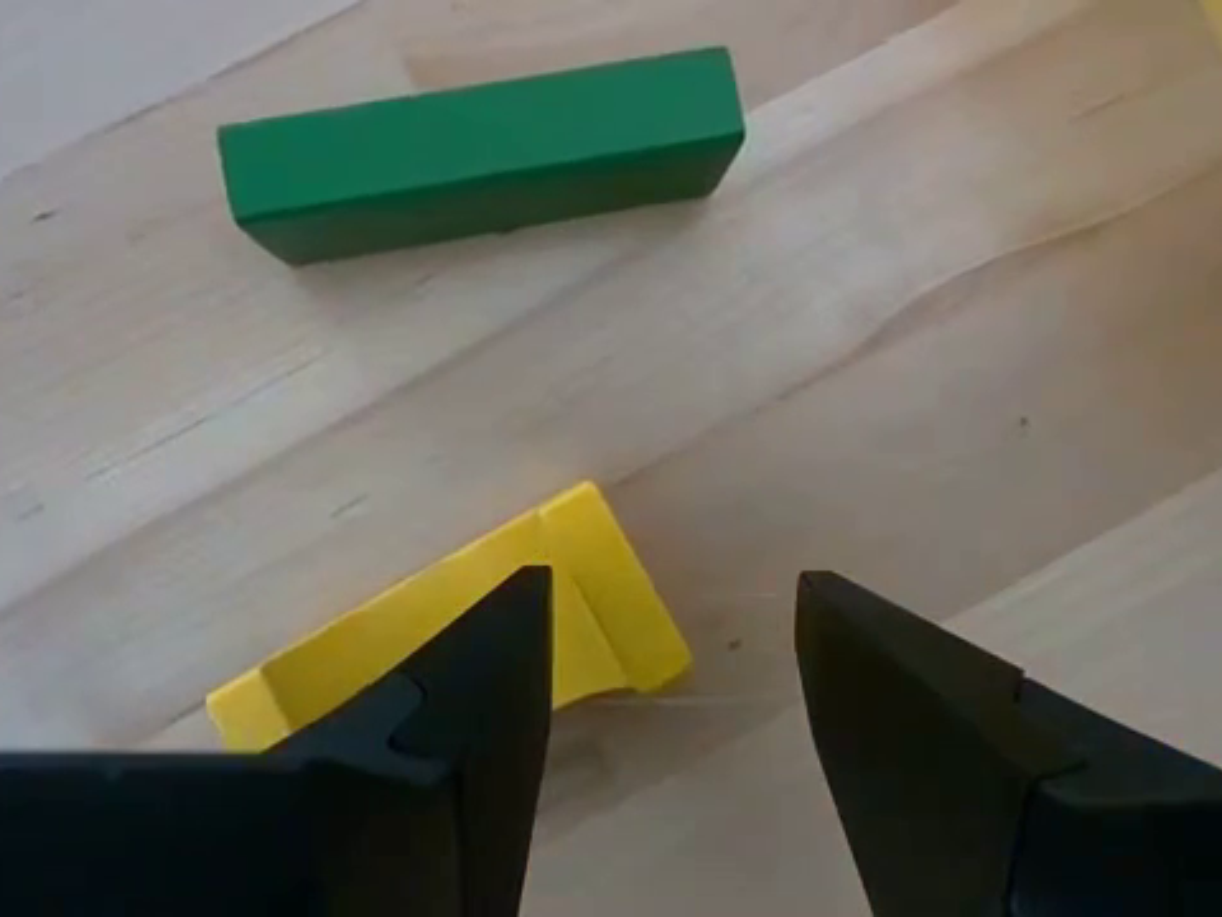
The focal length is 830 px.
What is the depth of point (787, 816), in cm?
14.2
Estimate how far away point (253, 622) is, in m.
0.14
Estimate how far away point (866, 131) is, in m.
0.14
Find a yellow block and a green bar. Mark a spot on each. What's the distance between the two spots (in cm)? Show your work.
Yellow block: pixel (390, 627), depth ≈ 12.2 cm
Green bar: pixel (484, 154), depth ≈ 11.9 cm
Gap in the image plane ≈ 7.0 cm
Depth gap = 12.2 - 11.9 = 0.3 cm
Total distance = √(gap in the image plane² + depth gap²) = √(7.0² + 0.3²) = 7.0 cm
